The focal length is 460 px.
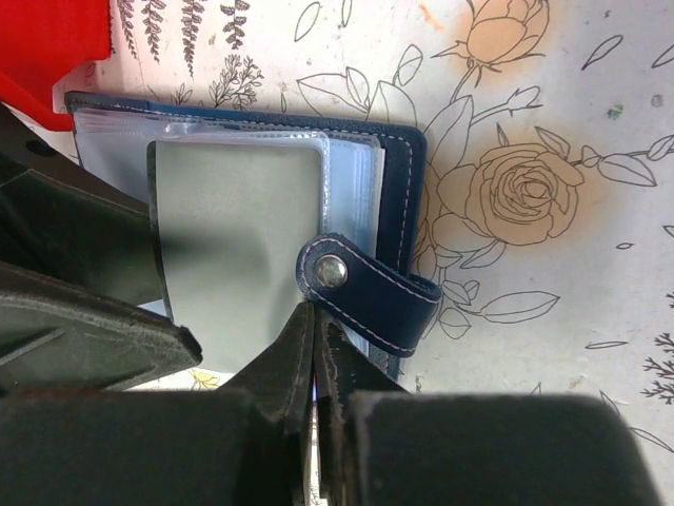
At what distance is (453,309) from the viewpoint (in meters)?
0.134

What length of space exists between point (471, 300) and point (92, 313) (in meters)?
0.101

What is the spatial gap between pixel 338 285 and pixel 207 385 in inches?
4.33

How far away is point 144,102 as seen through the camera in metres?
0.172

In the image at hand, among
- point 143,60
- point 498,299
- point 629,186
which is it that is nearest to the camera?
point 629,186

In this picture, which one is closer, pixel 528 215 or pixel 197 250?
pixel 528 215

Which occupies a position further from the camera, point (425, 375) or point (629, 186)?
point (425, 375)

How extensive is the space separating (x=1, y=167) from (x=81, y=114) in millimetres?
52

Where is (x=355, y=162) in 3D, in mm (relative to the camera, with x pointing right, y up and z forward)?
(5, 24, 125)

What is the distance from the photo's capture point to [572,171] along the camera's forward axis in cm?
11.0

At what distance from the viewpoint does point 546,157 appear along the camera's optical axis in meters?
0.111

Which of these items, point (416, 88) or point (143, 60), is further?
point (143, 60)

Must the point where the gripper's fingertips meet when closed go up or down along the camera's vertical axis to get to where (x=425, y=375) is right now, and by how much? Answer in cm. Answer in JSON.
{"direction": "down", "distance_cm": 1.9}

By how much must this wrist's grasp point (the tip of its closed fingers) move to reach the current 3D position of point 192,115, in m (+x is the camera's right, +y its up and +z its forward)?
(-0.044, 0.069, 0.011)

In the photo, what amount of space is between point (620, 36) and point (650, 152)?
25mm

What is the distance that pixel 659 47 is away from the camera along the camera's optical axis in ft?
0.314

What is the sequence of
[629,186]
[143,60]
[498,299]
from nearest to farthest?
[629,186]
[498,299]
[143,60]

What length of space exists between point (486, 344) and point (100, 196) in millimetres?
129

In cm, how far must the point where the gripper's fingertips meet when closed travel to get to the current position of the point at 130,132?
10.1

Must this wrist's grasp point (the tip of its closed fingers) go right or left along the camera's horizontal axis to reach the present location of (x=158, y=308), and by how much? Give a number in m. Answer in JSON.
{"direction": "left", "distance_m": 0.058}

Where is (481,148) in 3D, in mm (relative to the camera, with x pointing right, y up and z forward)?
(37, 27, 118)

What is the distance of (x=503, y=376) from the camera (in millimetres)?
132

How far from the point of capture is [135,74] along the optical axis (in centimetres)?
17.4

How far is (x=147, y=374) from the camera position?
0.122 metres

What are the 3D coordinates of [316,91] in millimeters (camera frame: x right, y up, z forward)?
(-6, 49, 137)

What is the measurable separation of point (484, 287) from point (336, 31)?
8.3 centimetres

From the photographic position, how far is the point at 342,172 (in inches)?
4.98
